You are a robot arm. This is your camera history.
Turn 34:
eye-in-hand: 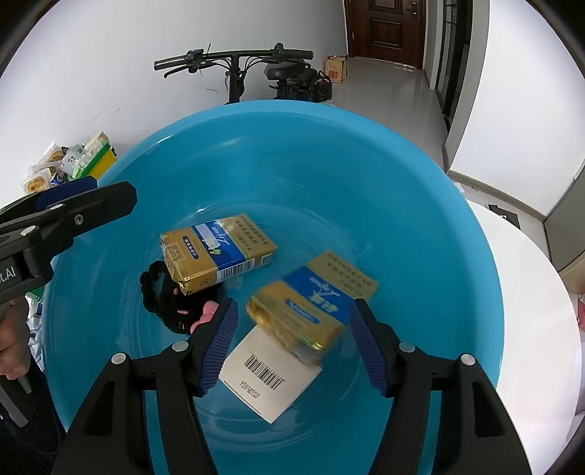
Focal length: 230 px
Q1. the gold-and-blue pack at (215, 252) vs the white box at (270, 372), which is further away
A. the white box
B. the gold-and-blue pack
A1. B

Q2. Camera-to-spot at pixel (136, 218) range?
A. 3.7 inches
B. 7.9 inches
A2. B

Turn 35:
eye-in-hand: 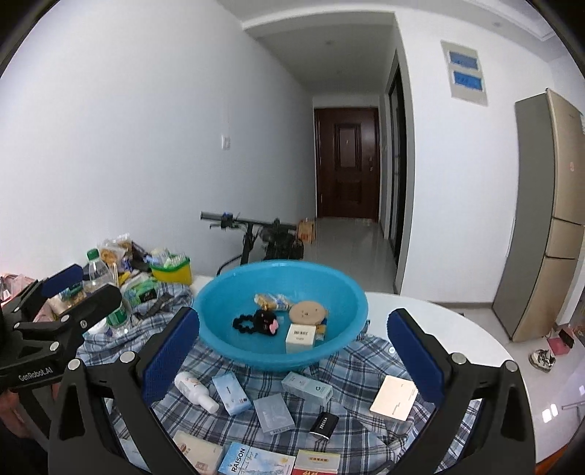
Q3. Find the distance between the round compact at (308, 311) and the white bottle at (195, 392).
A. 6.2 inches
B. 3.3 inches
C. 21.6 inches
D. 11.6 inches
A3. D

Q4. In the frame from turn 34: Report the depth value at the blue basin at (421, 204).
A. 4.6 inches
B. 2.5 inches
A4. A

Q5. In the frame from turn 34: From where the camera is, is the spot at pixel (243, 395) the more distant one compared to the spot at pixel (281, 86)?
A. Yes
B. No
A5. B

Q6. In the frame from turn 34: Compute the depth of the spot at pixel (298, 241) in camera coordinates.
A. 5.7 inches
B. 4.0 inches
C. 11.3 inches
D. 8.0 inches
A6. D

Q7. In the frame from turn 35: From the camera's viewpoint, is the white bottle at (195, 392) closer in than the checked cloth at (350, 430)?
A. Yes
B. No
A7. B

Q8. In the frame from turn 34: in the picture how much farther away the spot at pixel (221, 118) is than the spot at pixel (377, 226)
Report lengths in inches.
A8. 1.0 inches

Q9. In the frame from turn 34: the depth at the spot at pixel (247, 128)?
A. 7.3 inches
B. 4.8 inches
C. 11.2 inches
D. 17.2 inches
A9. A

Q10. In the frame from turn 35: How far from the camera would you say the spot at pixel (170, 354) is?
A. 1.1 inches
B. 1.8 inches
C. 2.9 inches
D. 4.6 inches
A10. C

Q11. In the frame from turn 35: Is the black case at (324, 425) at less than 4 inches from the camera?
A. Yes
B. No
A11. B

